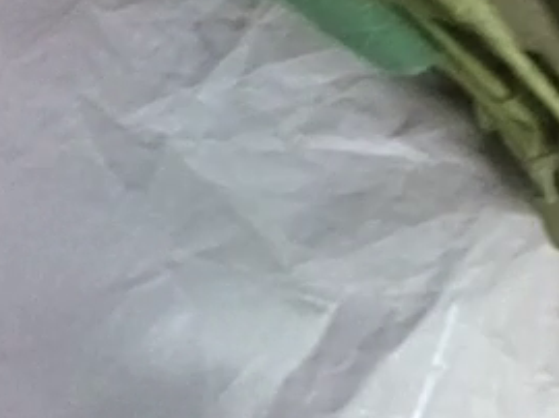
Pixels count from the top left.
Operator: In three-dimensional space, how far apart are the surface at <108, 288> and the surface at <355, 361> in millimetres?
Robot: 45 millimetres
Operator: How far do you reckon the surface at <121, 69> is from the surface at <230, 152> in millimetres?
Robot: 24 millimetres
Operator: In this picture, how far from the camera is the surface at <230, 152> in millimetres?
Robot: 121 millimetres
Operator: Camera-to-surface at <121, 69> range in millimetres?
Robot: 116 millimetres
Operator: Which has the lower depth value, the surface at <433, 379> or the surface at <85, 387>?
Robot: the surface at <85, 387>
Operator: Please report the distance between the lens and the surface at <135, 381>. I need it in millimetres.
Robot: 110 millimetres
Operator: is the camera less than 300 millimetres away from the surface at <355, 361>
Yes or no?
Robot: yes
